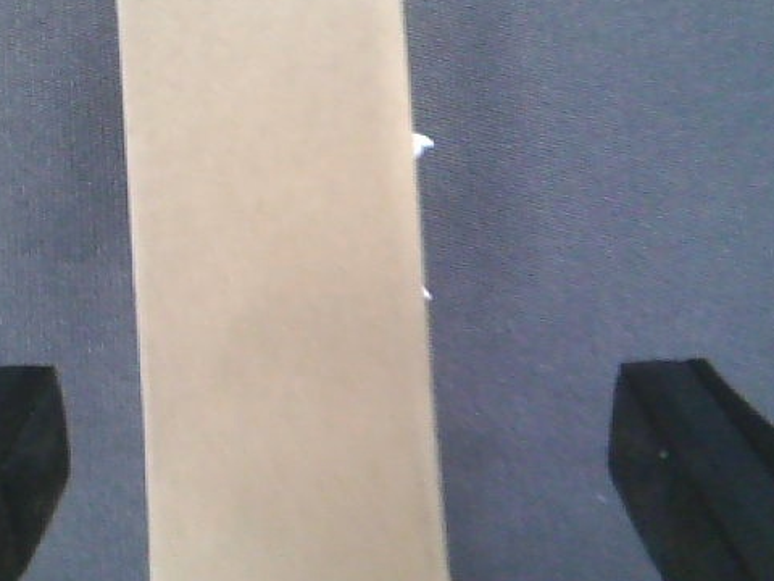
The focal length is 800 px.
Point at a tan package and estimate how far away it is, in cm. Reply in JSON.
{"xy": [294, 478], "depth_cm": 13.6}
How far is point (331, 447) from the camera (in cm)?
13.5
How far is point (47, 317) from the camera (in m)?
0.285
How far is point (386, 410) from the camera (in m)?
0.135
